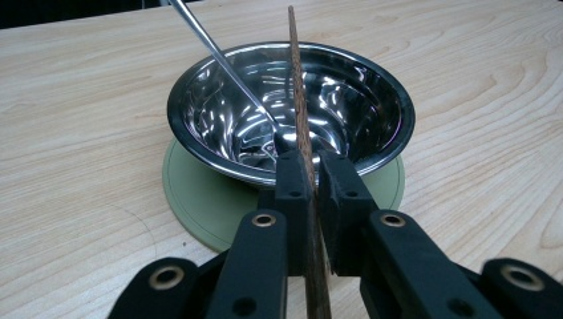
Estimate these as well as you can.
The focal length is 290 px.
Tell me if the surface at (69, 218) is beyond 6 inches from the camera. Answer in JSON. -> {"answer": true}
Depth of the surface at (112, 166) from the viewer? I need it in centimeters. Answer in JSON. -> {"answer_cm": 25}
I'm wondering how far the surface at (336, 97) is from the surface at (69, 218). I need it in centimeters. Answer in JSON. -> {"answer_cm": 24}
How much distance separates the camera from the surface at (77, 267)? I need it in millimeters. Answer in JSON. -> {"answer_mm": 195}
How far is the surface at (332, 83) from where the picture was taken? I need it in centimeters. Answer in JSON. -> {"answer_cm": 26}
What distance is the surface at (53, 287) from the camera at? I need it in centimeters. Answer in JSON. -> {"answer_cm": 18}
